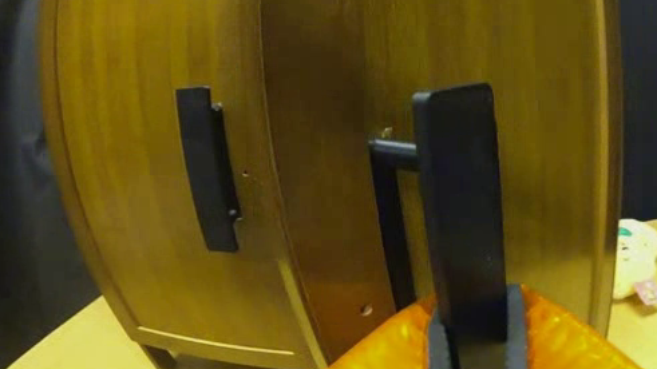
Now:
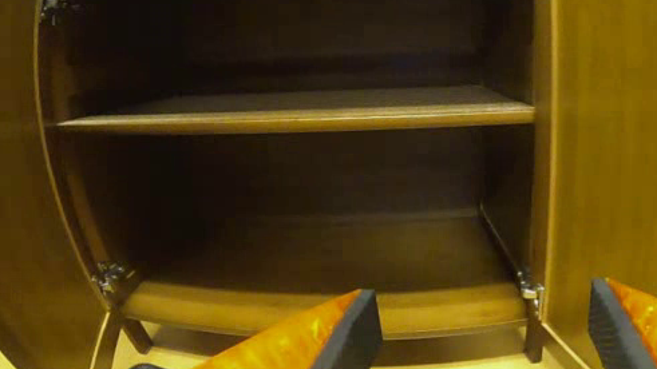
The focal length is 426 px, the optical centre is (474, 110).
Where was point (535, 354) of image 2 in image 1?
hidden
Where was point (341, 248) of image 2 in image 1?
hidden
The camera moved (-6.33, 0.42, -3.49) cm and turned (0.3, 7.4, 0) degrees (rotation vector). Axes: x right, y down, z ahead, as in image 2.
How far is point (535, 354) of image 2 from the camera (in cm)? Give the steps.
Match in image 1: hidden, so can't triangulate
Depth: about 49.0 cm
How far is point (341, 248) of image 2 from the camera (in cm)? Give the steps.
Match in image 1: hidden, so can't triangulate
Depth: about 66.0 cm
